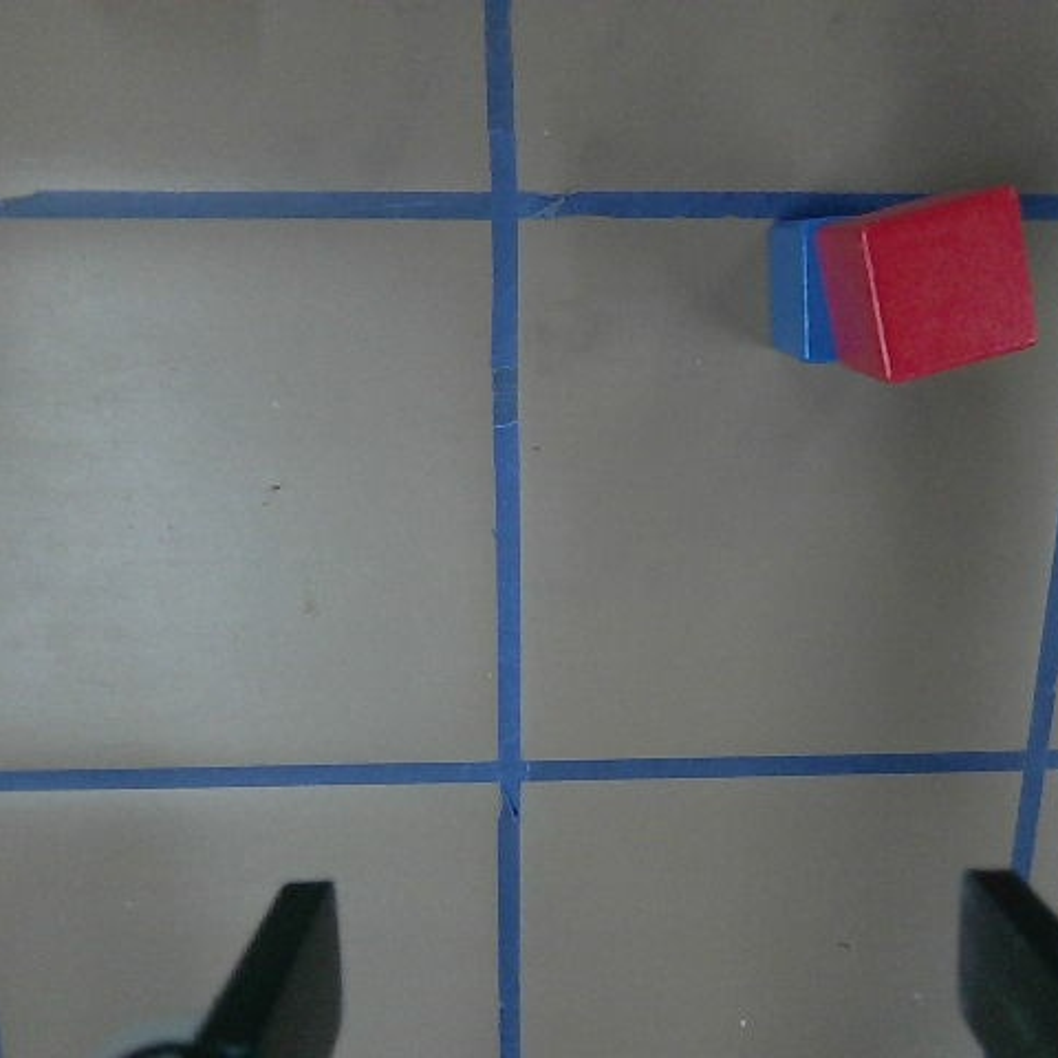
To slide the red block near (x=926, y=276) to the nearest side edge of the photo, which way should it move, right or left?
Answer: Right.
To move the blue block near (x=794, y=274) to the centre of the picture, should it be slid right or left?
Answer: Left.
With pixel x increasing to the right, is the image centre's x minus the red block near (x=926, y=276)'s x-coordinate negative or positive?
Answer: Negative.
